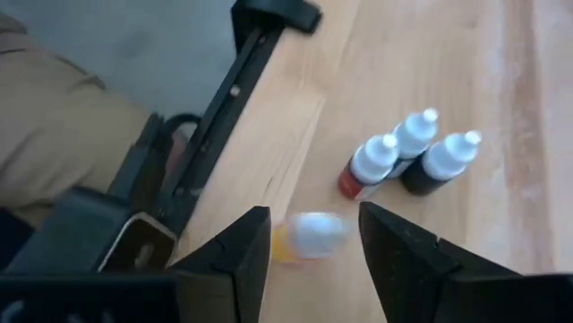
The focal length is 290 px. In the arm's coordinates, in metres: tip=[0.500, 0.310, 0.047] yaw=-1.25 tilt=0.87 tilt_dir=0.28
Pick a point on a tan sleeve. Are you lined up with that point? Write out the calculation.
Tan sleeve: pixel (54, 135)
Where the gripper would land if lowered straight down: (305, 238)
Gap right in the picture ~ -0.303 m
Gap up in the picture ~ 0.172 m
Picture right, in the arm's axes = (cos(yaw), sin(yaw)) = (cos(-1.25), sin(-1.25)) = (0.315, -0.949)
Picture up, in the arm's axes = (-sin(yaw), cos(yaw)) = (0.949, 0.315)
Move = gap right * picture right + gap up * picture up = -0.303 * (0.315, -0.949) + 0.172 * (0.949, 0.315) = (0.068, 0.342) m
Goal = tip + move = (0.500, 0.310) + (0.068, 0.342) = (0.568, 0.652) m
Length of the move = sqrt(0.068**2 + 0.342**2) = 0.349 m
Lined up (within 0.02 m)? 0.349 >= 0.02, so no
